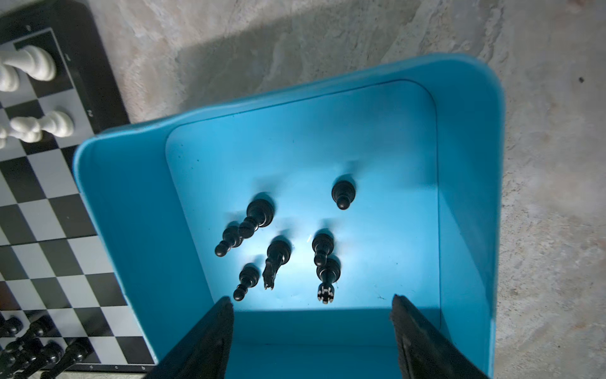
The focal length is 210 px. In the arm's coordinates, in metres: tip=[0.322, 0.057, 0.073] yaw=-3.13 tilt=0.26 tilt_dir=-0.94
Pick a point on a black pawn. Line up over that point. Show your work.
Black pawn: at (249, 274)
Where the gripper would land: (320, 246)
Offset right in the image ≈ -0.056 m
Offset up in the image ≈ -0.032 m
Image right, in the arm's axes = (cos(yaw), sin(yaw)) = (cos(-3.13), sin(-3.13)) = (-1.000, -0.012)
Image up, in the arm's axes = (-sin(yaw), cos(yaw)) = (0.012, -1.000)
Move = offset right × image right + offset up × image up = -0.056 × (-1.000, -0.012) + (-0.032) × (0.012, -1.000) = (0.056, 0.033) m
Goal = tip + move = (0.322, 0.057) + (0.056, 0.033) = (0.378, 0.090) m
Distance to move = √(0.056² + 0.033²) = 0.065 m
Lined up to begin with (within 0.02 m)? 0.065 ≥ 0.02, so no
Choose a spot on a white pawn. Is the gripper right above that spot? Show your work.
White pawn: at (60, 129)
Where the gripper would land: (320, 246)
Offset right in the image ≈ -0.172 m
Offset up in the image ≈ 0.072 m
Image right, in the arm's axes = (cos(yaw), sin(yaw)) = (cos(-3.13), sin(-3.13)) = (-1.000, -0.012)
Image up, in the arm's axes = (-sin(yaw), cos(yaw)) = (0.012, -1.000)
Move = offset right × image right + offset up × image up = -0.172 × (-1.000, -0.012) + 0.072 × (0.012, -1.000) = (0.173, -0.070) m
Goal = tip + move = (0.322, 0.057) + (0.173, -0.070) = (0.495, -0.013) m
Distance to move = √(0.173² + (-0.070)²) = 0.187 m
Lined up (within 0.02 m)? 0.187 ≥ 0.02, so no
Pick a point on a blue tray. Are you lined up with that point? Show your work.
Blue tray: at (401, 125)
Where the gripper would land: (320, 246)
Offset right in the image ≈ 0.047 m
Offset up in the image ≈ 0.073 m
Image right, in the arm's axes = (cos(yaw), sin(yaw)) = (cos(-3.13), sin(-3.13)) = (-1.000, -0.012)
Image up, in the arm's axes = (-sin(yaw), cos(yaw)) = (0.012, -1.000)
Move = offset right × image right + offset up × image up = 0.047 × (-1.000, -0.012) + 0.073 × (0.012, -1.000) = (-0.046, -0.074) m
Goal = tip + move = (0.322, 0.057) + (-0.046, -0.074) = (0.276, -0.017) m
Distance to move = √((-0.046)² + (-0.074)²) = 0.087 m
Lined up (within 0.02 m)? 0.087 ≥ 0.02, so no
